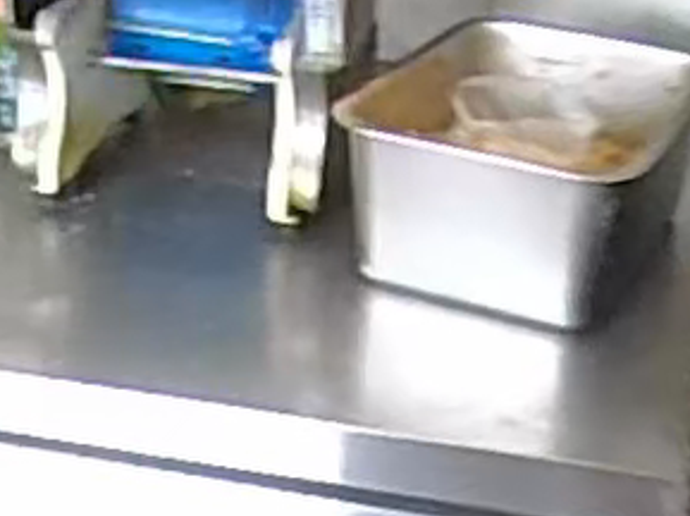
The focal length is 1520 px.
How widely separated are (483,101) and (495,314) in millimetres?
191

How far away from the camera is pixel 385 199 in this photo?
1.273 m

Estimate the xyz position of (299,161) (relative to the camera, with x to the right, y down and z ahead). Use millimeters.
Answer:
(-40, -86, 1350)

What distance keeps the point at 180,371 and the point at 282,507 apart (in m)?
0.210

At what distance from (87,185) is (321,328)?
0.299m

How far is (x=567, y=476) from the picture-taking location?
3.720 feet

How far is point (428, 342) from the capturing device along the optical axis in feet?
4.244

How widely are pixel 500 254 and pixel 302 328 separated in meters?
0.250

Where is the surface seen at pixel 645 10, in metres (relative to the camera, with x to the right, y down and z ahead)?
(0.345, -0.283, 1.716)

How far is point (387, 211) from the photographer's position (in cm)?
127.6

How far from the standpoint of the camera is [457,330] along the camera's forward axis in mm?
1282

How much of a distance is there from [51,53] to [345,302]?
1.139 ft

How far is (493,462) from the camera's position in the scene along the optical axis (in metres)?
1.139

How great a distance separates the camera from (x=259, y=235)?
1.464 meters

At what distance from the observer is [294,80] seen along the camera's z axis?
132.0cm

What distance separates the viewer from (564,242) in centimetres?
121.2

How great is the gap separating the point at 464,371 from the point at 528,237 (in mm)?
133

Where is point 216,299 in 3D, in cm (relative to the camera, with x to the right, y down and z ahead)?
(-12.2, 3.9, 145.2)
